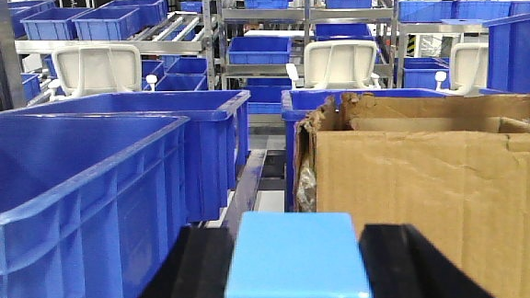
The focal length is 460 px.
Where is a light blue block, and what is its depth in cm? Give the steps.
Position in the image: (299, 296)
Edges: (225, 291), (370, 291)
Size in pixels = 370 − 225 = 145 px
Real size ≈ 2.8 cm
Depth = focal length × real size ÷ size in pixels = 460 × 2.8 ÷ 145 = 8.9 cm
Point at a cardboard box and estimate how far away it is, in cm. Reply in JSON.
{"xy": [500, 200], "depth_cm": 32.6}
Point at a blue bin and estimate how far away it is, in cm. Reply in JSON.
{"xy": [93, 214], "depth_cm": 32.1}
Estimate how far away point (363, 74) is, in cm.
254.1
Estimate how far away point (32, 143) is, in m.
0.63
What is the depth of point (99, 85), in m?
2.23
